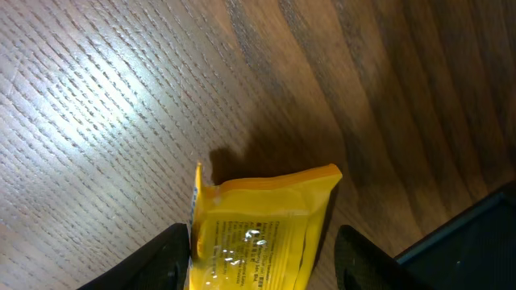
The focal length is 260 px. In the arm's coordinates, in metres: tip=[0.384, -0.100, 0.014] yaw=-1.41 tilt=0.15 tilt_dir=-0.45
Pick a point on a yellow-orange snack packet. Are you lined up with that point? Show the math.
Yellow-orange snack packet: at (259, 214)
Spot straight below the gripper: (256, 235)
Error right in the image ≈ 0.000 m
Error up in the image ≈ 0.008 m
Image right, in the arm's axes = (cos(yaw), sin(yaw)) = (cos(-1.41), sin(-1.41)) = (0.160, -0.987)
Image up, in the arm's axes = (-sin(yaw), cos(yaw)) = (0.987, 0.160)
Move = error right × image right + error up × image up = 0.000 × (0.160, -0.987) + 0.008 × (0.987, 0.160) = (0.008, 0.001) m
Goal = tip + move = (0.384, -0.100) + (0.008, 0.001) = (0.392, -0.099) m
Distance to move = √(0.008² + 0.001²) = 0.008 m
Lined up (within 0.02 m)? 0.008 < 0.02, so yes
